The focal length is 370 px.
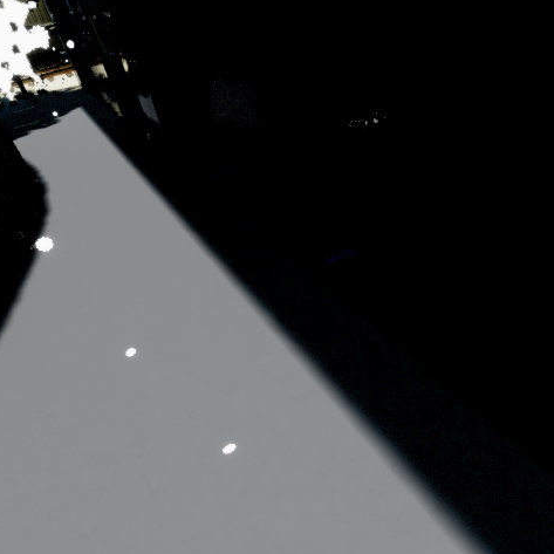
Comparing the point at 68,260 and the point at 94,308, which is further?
the point at 68,260

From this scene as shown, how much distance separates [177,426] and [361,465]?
43.0 inches

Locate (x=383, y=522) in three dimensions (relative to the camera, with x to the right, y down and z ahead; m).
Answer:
(0.48, 1.14, 1.70)

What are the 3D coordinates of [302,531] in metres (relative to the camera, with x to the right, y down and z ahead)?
(0.12, 1.20, 1.71)

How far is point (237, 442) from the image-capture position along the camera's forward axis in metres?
2.09

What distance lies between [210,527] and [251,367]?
983mm

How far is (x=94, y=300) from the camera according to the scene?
132 inches

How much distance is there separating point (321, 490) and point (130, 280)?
8.39ft

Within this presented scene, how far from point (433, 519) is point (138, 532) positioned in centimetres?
142

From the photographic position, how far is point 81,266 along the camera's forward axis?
382 cm

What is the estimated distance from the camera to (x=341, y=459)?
6.42 ft

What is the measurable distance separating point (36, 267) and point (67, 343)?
1.51 m

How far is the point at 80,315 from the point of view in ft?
10.5

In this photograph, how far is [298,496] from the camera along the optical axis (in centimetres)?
184

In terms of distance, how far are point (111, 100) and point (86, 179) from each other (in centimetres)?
588

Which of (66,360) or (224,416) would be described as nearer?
(224,416)

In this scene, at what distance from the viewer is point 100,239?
13.9 feet

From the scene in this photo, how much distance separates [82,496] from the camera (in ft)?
6.39

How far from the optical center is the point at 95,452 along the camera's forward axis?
2.13 meters

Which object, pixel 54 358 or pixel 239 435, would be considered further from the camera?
pixel 54 358

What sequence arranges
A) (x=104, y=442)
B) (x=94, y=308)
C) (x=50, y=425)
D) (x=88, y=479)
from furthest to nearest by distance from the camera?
(x=94, y=308)
(x=50, y=425)
(x=104, y=442)
(x=88, y=479)

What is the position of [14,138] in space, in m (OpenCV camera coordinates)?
(-6.34, -3.29, 8.85)

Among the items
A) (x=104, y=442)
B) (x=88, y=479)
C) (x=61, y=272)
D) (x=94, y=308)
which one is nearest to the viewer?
(x=88, y=479)
